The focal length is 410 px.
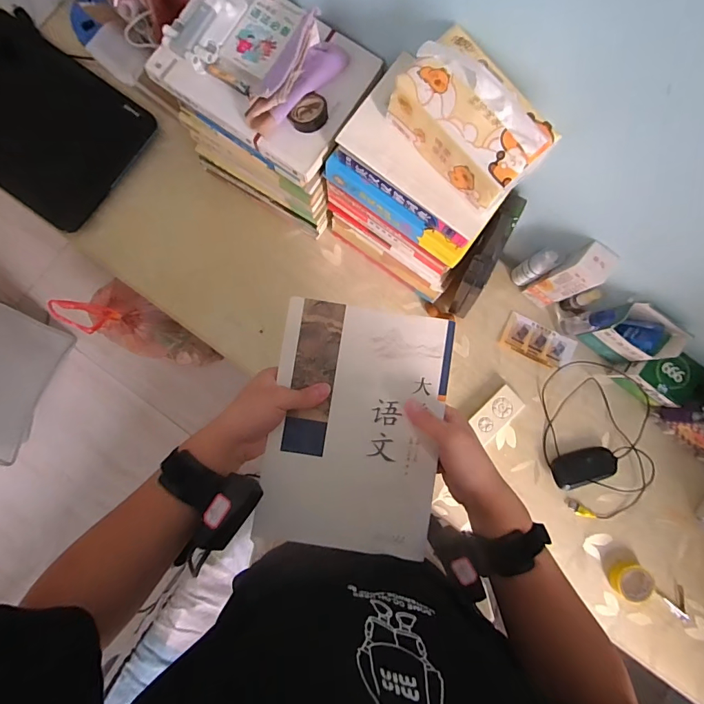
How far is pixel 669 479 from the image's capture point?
2.318 ft

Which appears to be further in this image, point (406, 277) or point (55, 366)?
point (55, 366)

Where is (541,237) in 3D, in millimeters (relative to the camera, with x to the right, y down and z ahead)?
(288, -174, 631)

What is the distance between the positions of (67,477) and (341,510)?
1202 millimetres

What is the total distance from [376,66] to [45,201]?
22.65 inches

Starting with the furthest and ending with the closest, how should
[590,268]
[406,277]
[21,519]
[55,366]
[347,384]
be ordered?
1. [55,366]
2. [21,519]
3. [406,277]
4. [590,268]
5. [347,384]

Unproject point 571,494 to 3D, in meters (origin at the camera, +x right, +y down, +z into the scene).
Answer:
(0.379, 0.247, 0.715)

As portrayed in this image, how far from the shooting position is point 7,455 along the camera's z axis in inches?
47.81

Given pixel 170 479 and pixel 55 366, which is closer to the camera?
pixel 170 479

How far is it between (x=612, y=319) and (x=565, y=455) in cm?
24.0

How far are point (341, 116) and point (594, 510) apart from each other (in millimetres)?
732

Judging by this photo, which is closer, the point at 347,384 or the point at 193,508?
the point at 193,508

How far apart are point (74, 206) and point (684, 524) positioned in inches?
45.85

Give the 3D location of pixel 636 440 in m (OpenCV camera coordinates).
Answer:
(0.484, 0.150, 0.702)

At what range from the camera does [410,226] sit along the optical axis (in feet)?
1.738

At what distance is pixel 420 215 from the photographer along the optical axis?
49.8 centimetres

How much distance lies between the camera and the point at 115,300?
1.080 meters

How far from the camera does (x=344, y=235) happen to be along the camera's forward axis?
686 millimetres

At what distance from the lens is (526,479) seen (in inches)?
27.72

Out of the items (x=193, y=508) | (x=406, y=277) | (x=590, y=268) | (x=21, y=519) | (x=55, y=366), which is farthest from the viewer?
(x=55, y=366)

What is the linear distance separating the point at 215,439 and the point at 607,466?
0.641 metres

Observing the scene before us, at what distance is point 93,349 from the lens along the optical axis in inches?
54.02

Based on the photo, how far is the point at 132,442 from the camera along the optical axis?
4.327ft
